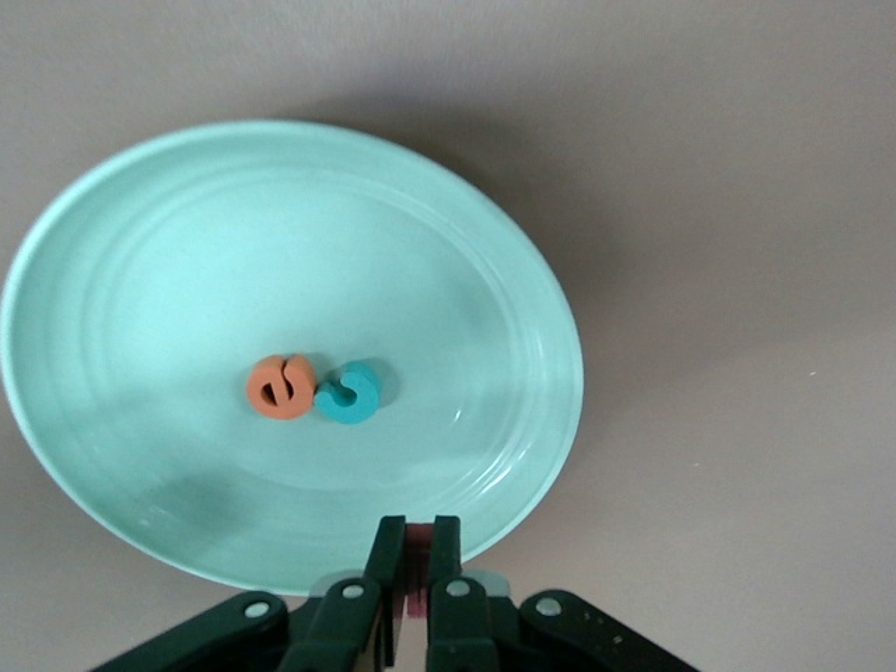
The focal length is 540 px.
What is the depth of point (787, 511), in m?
0.27
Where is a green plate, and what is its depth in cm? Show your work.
Pixel: (168, 224)
Edge pixels: (13, 413), (562, 292)
Apparent size = sqrt((562 - 13)^2 + (413 - 292)^2) = 562 px
Actual size ≈ 19.0 cm
Distance = focal length * actual size / apparent size = 540 * 19.0 / 562 = 18.3 cm
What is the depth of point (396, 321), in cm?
20.4
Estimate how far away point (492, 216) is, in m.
0.16
